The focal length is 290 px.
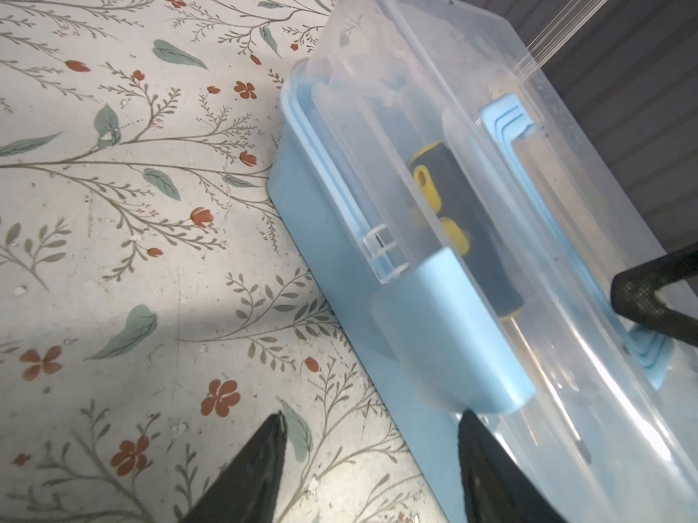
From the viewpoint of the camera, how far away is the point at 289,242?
0.197 metres

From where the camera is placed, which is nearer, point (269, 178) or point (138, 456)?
point (138, 456)

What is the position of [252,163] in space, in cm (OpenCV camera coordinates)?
(-6.5, -6.3, 20.8)

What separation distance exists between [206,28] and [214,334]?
222 millimetres

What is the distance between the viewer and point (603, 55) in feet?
1.759

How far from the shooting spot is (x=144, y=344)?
0.473ft

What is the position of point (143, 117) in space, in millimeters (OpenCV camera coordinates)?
(-122, -80, 186)

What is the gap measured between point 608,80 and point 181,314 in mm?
784

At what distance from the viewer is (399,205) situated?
0.120 meters

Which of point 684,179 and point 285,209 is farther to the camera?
point 684,179

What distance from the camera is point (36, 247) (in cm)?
14.1

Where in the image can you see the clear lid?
[585, 407]

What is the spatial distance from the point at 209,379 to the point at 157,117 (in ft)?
0.495

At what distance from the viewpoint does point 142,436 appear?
0.132m

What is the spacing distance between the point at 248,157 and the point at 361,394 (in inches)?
6.45

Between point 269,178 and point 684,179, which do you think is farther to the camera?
point 684,179

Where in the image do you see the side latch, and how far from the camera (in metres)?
(449,331), 0.088 metres

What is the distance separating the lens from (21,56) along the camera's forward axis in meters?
0.169

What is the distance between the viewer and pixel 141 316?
0.484 ft
